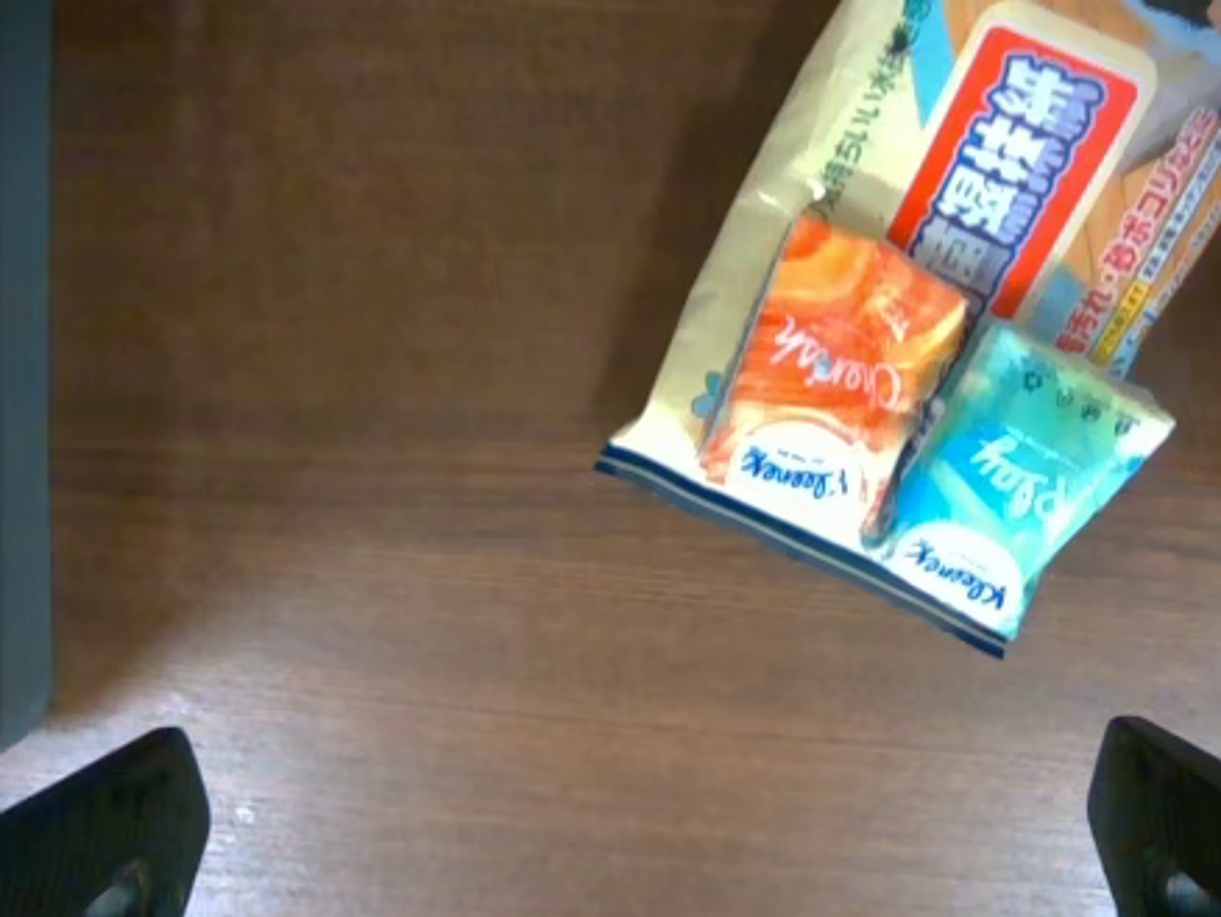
<question>Suppose a caption reads 'the orange sachet at (854,338) appears on the right side of the packet at (1046,90)'. Is the caption correct?</question>
<answer>no</answer>
<question>In pixel coordinates, is x of the orange sachet at (854,338) minus x of the packet at (1046,90) negative or positive?</question>
<answer>negative</answer>
